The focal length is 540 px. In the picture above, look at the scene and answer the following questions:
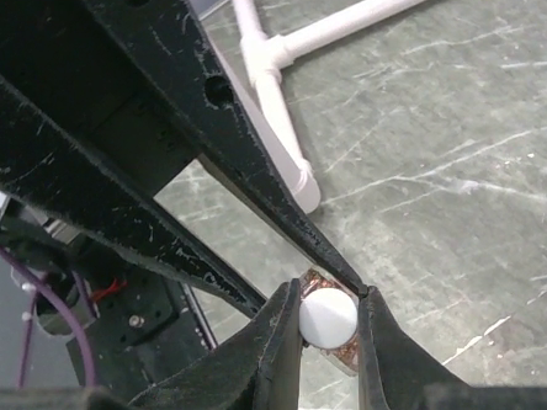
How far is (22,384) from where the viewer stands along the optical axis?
0.550m

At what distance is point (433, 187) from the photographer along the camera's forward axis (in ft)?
1.526

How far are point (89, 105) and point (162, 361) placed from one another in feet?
1.294

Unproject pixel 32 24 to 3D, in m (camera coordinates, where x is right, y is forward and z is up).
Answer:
(-0.052, 0.127, 0.040)

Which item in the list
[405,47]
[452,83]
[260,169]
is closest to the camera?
[260,169]

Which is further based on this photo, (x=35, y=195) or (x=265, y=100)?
(x=265, y=100)

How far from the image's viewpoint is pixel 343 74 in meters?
0.565

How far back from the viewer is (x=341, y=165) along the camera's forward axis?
0.516 metres

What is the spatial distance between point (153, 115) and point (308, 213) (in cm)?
34.8

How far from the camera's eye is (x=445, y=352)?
0.400 meters

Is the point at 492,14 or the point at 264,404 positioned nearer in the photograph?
the point at 264,404

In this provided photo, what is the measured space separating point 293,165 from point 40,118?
328 mm

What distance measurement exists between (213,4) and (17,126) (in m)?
0.654

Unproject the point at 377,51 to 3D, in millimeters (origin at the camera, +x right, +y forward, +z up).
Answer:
(111, 561, 163)

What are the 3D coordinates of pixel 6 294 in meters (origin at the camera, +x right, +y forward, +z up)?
(-0.283, 0.613, -0.097)

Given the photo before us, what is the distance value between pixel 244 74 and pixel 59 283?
0.961 feet

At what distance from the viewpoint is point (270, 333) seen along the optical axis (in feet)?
0.339

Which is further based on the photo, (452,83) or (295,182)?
(452,83)

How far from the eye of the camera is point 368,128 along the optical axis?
0.521 m

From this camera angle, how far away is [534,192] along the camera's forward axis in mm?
425

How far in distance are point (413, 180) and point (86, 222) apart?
1.240ft

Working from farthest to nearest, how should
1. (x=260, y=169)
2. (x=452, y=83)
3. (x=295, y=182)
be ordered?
(x=452, y=83)
(x=295, y=182)
(x=260, y=169)

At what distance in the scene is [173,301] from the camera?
518mm
